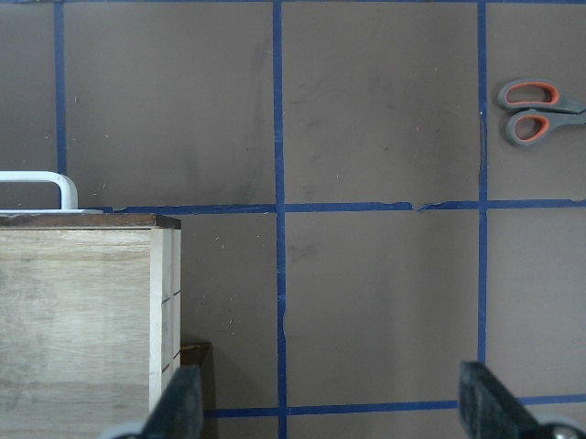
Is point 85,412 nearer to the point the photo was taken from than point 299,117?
Yes
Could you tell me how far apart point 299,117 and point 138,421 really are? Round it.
I get 34 centimetres.
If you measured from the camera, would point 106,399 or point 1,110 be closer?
The nearer one is point 106,399.
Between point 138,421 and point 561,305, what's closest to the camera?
Point 138,421 is nearer.
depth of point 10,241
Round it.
About 36 centimetres.
